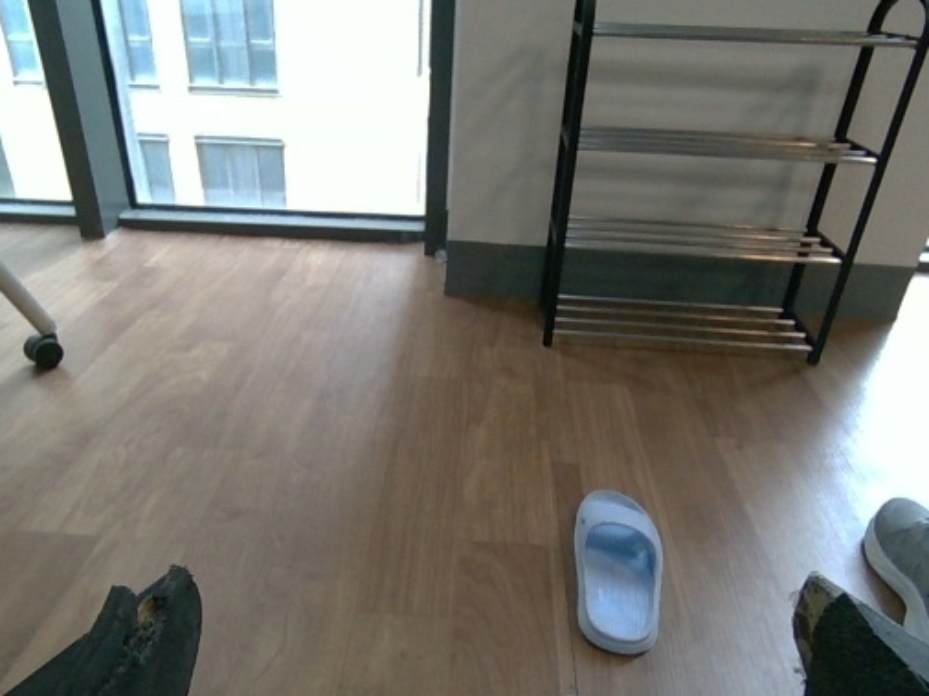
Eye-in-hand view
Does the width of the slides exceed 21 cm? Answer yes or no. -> No.
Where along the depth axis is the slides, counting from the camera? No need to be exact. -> The camera is 81 cm from the slides.
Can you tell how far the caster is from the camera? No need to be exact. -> Roughly 123 cm.
